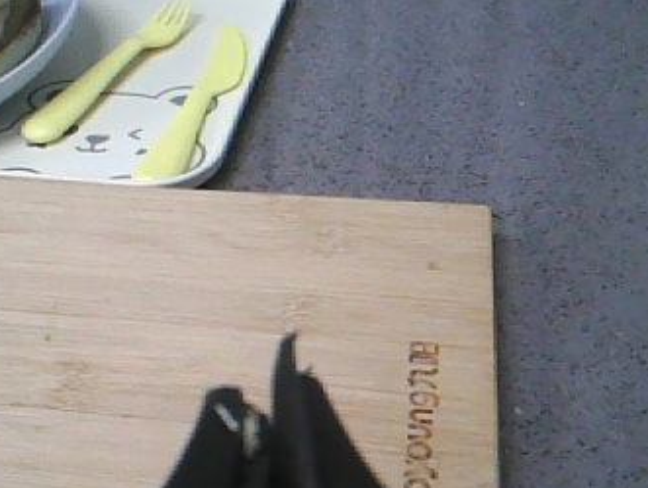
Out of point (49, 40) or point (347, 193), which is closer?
point (347, 193)

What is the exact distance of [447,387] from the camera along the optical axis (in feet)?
1.067

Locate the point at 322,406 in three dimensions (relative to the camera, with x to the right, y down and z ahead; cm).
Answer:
(0.0, 1.8, 10.6)

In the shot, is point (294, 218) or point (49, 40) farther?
point (49, 40)

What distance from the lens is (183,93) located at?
19.95 inches

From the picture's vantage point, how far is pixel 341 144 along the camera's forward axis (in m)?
0.471

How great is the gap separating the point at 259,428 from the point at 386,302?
25.8 centimetres

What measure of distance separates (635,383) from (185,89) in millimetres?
276

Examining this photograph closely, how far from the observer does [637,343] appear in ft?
1.195

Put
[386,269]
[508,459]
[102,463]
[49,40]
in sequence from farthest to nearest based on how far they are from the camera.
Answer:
[49,40] → [386,269] → [508,459] → [102,463]

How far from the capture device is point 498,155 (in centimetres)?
46.3

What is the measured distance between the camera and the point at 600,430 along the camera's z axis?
0.333 m

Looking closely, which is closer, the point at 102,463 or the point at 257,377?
the point at 102,463

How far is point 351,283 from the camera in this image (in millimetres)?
366

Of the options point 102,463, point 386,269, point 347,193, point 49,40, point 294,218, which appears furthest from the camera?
point 49,40

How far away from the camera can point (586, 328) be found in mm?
371

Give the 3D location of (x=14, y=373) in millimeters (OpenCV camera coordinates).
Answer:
(-107, 45, 331)

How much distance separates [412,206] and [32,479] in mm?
187

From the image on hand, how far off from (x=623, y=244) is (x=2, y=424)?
255mm

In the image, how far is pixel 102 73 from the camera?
0.509m

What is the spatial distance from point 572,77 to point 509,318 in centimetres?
19.7

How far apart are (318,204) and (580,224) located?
0.113 metres

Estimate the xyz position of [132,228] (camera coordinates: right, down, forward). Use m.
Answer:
(-0.079, -0.006, 0.394)
